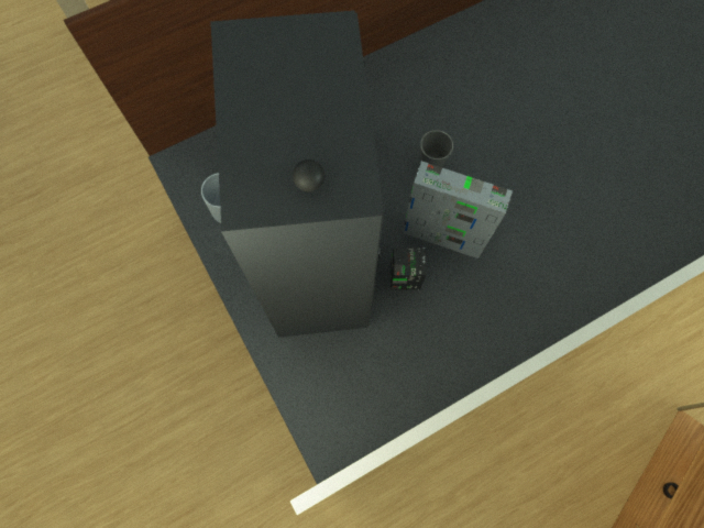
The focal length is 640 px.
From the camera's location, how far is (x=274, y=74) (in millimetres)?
926

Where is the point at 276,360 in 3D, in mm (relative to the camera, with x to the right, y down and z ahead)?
(-176, 226, 1515)

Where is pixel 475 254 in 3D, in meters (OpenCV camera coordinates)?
(0.305, -0.023, 1.573)

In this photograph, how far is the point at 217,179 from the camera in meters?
1.562

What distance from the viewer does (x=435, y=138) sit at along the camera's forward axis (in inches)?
63.66

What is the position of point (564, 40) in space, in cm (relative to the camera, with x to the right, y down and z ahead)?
(59.9, -63.0, 179.0)

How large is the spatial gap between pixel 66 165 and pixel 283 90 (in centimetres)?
184.9

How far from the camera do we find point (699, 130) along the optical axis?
170.5 centimetres

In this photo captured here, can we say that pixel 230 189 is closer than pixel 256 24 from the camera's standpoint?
Yes

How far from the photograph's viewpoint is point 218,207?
151.2 centimetres

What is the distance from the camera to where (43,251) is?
2372mm

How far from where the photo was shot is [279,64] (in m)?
0.931

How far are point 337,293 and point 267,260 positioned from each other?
0.255m

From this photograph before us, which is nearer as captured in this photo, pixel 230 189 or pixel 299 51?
pixel 230 189

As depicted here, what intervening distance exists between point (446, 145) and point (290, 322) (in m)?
0.606

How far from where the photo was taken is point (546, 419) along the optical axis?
2.192m

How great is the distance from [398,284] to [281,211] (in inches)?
27.55

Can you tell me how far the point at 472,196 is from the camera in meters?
1.319

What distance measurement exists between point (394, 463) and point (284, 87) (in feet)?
5.095

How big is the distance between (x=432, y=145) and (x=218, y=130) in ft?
2.801
